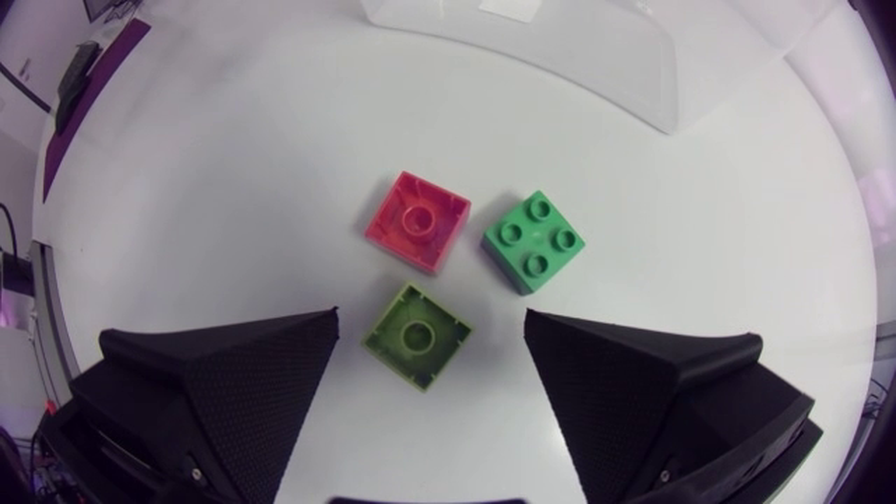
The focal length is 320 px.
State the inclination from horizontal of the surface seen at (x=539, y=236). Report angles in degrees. 2
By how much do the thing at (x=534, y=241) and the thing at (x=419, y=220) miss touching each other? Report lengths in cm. 1.0
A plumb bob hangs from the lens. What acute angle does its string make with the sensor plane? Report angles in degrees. 78
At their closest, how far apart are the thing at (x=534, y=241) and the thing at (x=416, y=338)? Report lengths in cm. 2.4
